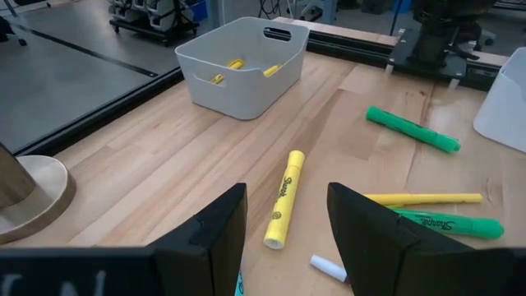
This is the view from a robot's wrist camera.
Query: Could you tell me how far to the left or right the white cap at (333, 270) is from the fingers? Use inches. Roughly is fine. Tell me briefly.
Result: 2 in right or so.
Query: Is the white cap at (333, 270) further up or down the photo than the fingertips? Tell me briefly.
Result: In the photo, the white cap at (333, 270) appears further down.
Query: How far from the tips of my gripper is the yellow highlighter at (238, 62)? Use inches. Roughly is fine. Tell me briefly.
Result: 17 in from the fingertips.
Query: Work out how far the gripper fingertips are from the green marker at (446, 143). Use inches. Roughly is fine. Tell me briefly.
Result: roughly 12 in
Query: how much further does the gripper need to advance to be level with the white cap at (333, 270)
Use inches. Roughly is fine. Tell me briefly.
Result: That'd be 3 in.
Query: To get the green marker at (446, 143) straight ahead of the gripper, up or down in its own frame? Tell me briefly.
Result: You'd move down.
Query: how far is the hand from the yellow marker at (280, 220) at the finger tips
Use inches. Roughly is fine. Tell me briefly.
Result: About 6 in straight-line.
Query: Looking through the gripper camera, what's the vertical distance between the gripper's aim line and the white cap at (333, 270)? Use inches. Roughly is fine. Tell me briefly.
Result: Jog 4 in down.
